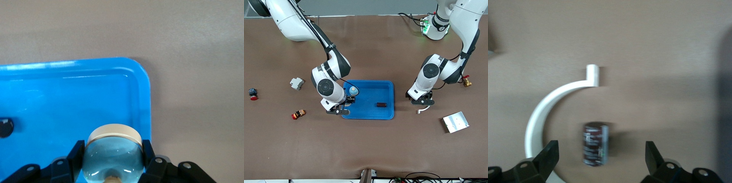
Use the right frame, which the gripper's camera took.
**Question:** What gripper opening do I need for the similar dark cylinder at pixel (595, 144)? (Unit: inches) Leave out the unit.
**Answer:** 1

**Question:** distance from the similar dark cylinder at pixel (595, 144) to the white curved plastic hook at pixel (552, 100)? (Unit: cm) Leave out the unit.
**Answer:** 7

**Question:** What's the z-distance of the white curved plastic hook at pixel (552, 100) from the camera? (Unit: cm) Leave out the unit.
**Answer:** 18

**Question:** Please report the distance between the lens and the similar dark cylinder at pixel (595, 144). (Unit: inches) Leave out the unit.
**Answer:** 7

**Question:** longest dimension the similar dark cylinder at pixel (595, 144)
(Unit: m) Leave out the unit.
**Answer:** 0.05

